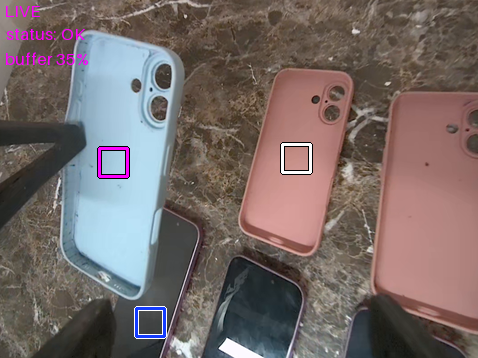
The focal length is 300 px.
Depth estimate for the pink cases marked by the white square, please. 26.9 centimeters
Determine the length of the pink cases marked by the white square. 15.4 centimeters
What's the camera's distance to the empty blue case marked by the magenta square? 19.2 centimeters
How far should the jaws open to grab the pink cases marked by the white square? 7.5 centimeters
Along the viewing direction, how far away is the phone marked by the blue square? 29.4 centimeters
